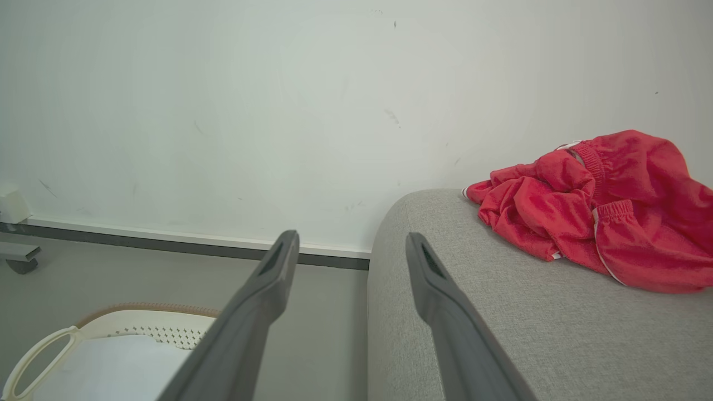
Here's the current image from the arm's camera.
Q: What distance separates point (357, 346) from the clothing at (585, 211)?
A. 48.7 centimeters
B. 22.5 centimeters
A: A.
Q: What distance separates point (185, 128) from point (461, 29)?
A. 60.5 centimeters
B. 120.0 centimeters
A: A.
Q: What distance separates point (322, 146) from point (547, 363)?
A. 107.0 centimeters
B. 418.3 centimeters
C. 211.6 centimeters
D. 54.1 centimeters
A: D.
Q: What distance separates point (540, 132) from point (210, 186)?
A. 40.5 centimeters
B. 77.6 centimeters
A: B.
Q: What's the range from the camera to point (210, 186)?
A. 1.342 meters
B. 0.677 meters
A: B.
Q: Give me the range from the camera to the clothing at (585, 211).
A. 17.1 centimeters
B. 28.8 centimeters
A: B.
